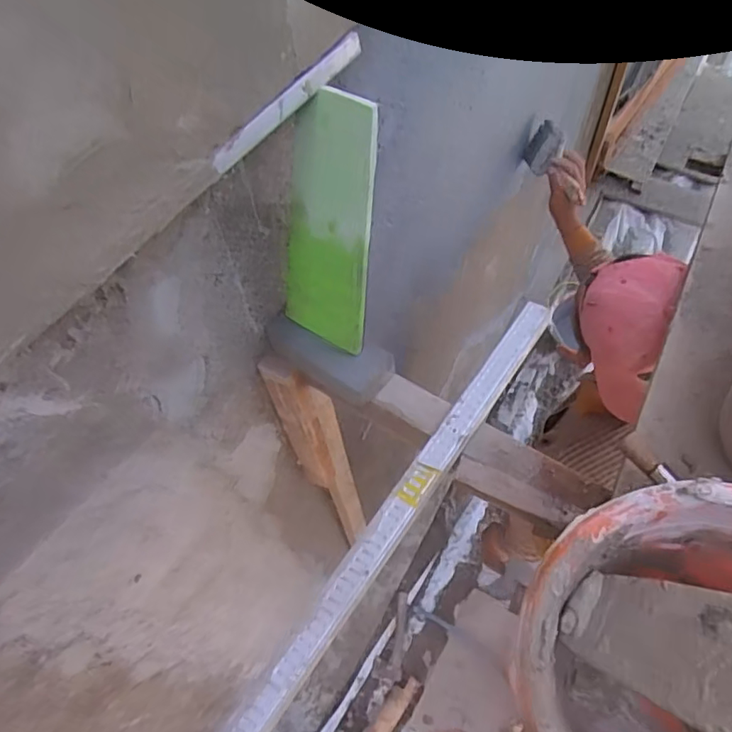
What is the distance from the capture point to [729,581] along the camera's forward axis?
45.5 centimetres

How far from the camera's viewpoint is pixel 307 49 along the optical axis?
0.50 meters

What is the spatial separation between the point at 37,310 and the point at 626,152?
2.65 meters

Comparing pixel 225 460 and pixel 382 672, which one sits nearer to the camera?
pixel 225 460

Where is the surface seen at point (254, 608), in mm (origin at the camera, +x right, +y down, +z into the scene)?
(-261, 572, 1306)

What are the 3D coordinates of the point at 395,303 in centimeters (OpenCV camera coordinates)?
(5.6, -12.0, 106.4)

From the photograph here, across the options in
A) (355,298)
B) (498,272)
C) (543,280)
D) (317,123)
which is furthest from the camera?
(543,280)

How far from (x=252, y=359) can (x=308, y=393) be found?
0.392 ft

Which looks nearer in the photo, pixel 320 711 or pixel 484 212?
pixel 484 212

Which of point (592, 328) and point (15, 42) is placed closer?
point (15, 42)

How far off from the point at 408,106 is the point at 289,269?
0.29m

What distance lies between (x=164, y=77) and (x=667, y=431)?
0.62 meters

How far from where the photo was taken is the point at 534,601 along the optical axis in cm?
37.0

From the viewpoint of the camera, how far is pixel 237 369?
740 mm

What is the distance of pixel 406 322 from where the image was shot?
1.17 metres

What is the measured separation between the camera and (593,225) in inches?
102.41

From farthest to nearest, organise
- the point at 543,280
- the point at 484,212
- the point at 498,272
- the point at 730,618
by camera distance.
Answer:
the point at 543,280 → the point at 498,272 → the point at 484,212 → the point at 730,618

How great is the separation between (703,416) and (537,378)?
5.651 feet

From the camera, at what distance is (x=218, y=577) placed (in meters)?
1.03

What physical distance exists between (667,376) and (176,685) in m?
1.09

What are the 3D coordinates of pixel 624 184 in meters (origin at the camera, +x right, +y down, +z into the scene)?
(1.185, -0.830, 2.545)

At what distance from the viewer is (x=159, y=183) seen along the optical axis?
42.8cm

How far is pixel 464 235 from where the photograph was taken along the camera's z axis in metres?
1.26
